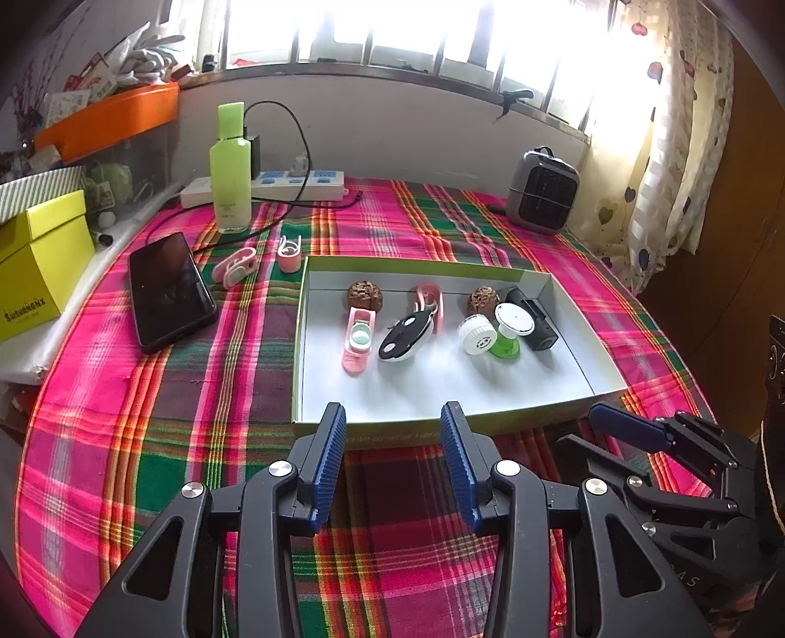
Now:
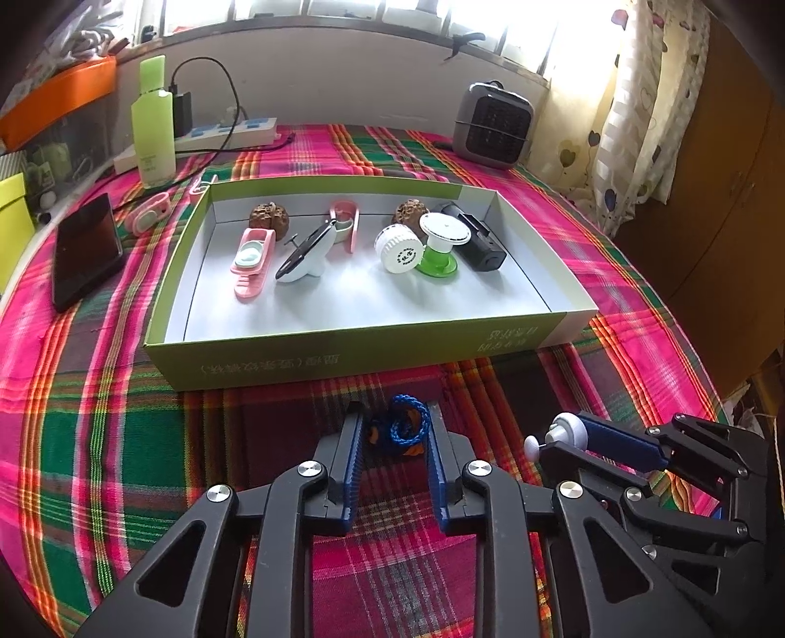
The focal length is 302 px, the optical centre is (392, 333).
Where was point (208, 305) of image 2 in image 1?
[320, 374]
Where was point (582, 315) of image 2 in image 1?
[616, 394]
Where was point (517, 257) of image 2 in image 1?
[566, 336]
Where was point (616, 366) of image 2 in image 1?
hidden
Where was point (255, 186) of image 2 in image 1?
[349, 261]
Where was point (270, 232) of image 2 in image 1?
[373, 314]
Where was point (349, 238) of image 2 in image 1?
[434, 320]
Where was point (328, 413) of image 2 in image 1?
[429, 471]
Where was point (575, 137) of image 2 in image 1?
[613, 195]
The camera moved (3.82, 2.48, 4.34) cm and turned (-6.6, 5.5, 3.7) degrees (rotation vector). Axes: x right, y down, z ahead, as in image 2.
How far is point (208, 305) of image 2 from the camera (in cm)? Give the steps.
Same point in image 1: (320, 374)
Lens distortion: too large to triangulate
Estimated depth ≈ 14.7 cm
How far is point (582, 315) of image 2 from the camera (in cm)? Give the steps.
Same point in image 1: (616, 394)
Lens distortion: too large to triangulate
Estimated depth ≈ 15.8 cm
